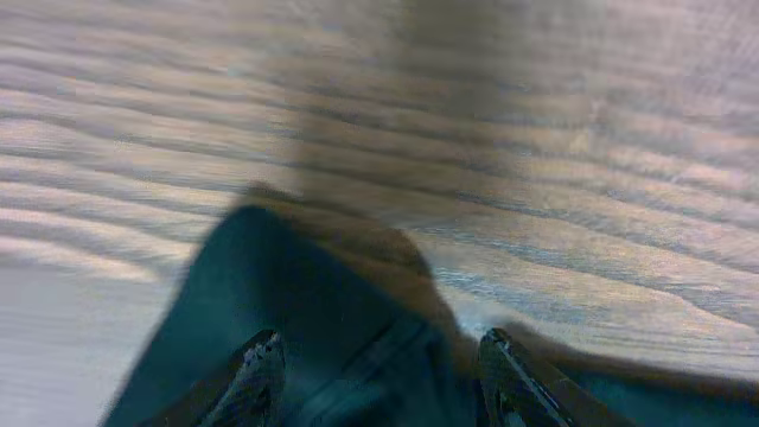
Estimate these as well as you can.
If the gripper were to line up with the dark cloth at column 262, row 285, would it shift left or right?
Left.
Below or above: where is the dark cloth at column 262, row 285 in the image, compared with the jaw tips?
Above.
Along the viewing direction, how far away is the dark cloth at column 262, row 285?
Approx. 13.7 cm.
